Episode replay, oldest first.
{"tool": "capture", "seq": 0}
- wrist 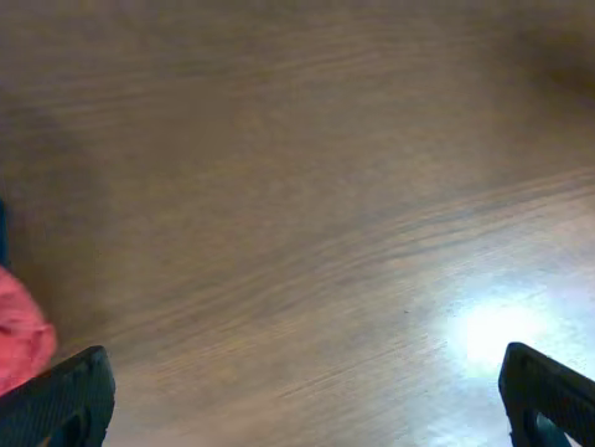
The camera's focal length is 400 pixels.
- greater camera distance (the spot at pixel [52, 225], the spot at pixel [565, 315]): The spot at pixel [565, 315].
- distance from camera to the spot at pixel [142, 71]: 30.3 centimetres.
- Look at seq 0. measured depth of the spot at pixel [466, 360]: 34.8 centimetres.
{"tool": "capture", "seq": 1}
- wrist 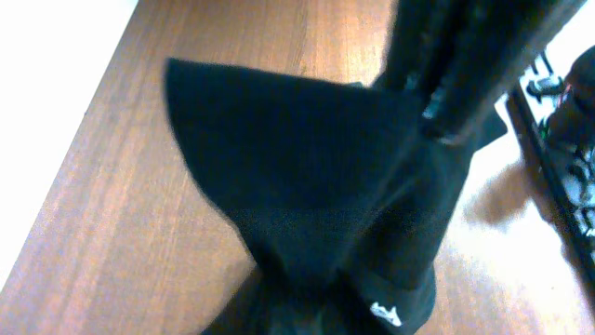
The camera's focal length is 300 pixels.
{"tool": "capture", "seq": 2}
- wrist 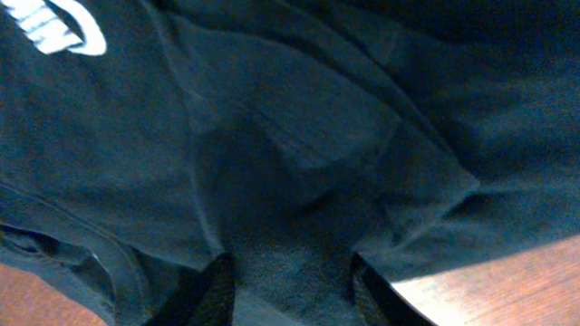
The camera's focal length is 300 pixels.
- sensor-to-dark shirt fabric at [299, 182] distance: 10.5 centimetres.
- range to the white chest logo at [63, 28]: 9.5 centimetres.
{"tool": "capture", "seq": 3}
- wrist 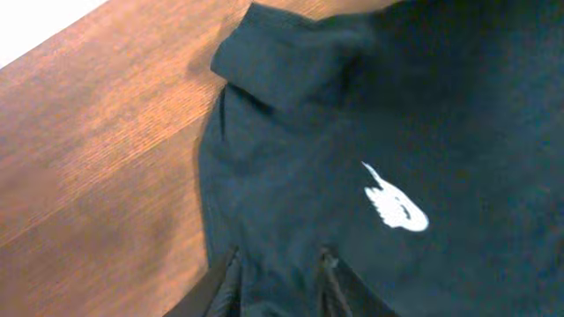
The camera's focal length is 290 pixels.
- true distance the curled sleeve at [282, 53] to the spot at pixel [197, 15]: 8.1 centimetres.
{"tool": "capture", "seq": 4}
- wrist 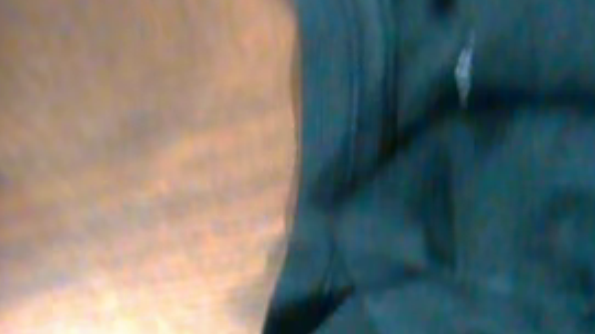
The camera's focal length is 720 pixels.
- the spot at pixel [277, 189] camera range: 19.9 centimetres.
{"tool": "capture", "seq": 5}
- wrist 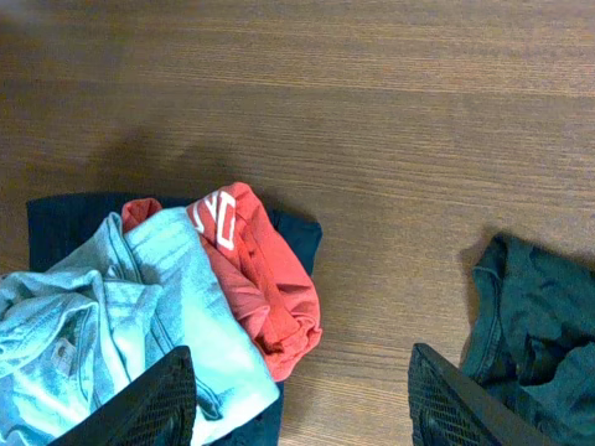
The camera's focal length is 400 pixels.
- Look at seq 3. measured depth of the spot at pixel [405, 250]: 18.1 centimetres.
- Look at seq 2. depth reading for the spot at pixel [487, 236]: 10.2 centimetres.
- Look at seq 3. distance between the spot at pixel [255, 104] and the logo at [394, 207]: 12.1 centimetres.
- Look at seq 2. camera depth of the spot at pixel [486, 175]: 9.4 centimetres.
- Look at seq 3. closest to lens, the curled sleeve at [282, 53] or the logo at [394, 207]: The logo.
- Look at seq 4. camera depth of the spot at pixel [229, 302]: 20.5 centimetres.
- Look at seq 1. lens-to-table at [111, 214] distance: 45.1 centimetres.
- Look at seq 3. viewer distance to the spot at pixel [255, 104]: 21.3 centimetres.
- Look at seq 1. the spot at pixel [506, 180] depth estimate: 39.4 centimetres.
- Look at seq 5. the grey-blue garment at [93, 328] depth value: 27.2 centimetres.
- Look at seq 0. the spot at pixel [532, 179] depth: 37.8 centimetres.
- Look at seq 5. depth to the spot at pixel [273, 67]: 41.7 centimetres.
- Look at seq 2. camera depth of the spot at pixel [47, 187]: 12.4 centimetres.
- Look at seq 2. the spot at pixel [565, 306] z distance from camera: 11.9 centimetres.
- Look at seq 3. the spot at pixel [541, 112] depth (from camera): 18.8 centimetres.
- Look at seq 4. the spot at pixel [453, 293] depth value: 19.4 centimetres.
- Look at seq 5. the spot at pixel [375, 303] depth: 37.1 centimetres.
